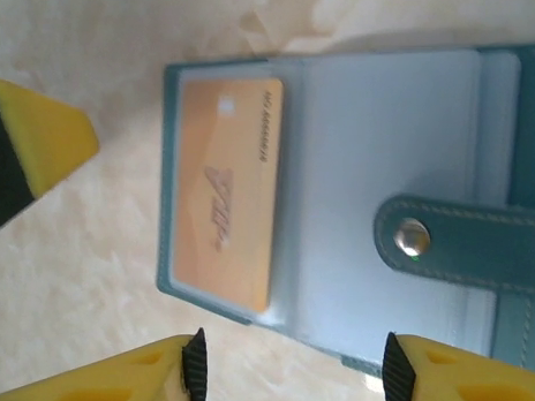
Relative to where the thin orange-tan credit card is in the frame, is the teal wallet up or down? Answer: Down
Which way should someone move the teal wallet so it appears centred left-to-right in the photo, with the camera unchanged? Answer: Left
The teal wallet is staying where it is; to get the thin orange-tan credit card there, must it go farther from the camera or closer to it? Answer: Closer
Across the image, toward the thin orange-tan credit card, which way does the teal wallet need to go? Left or right? Answer: Left
